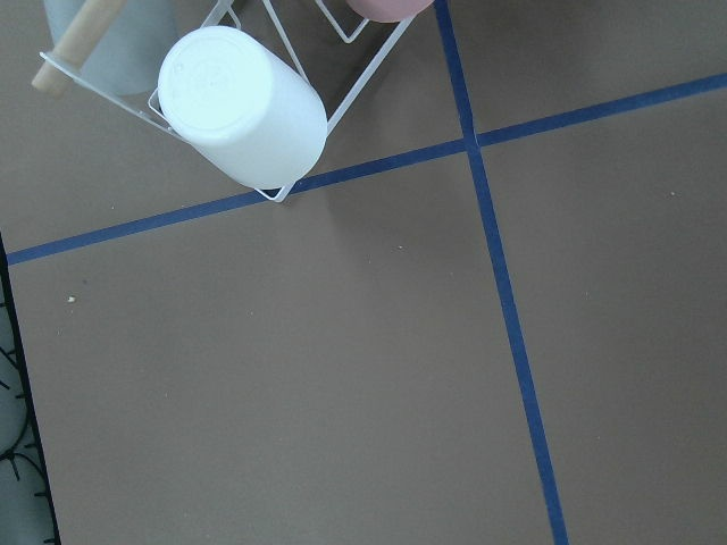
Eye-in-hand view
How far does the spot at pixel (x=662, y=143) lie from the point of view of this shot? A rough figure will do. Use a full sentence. The camera is separated from the spot at pixel (x=662, y=143) by 37 cm.
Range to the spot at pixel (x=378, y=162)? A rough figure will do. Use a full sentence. The estimated depth of the spot at pixel (x=378, y=162) from the camera is 40 cm.
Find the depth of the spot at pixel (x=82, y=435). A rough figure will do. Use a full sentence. Measured from the camera, the spot at pixel (x=82, y=435) is 44 cm away.
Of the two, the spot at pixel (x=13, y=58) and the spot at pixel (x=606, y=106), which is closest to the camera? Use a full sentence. Of the spot at pixel (x=606, y=106) and the spot at pixel (x=13, y=58), the one nearer the lens is the spot at pixel (x=606, y=106).
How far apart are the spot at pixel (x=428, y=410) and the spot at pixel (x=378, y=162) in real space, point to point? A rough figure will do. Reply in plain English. Straight-line distance, the spot at pixel (x=428, y=410) to the spot at pixel (x=378, y=162): 19 cm.
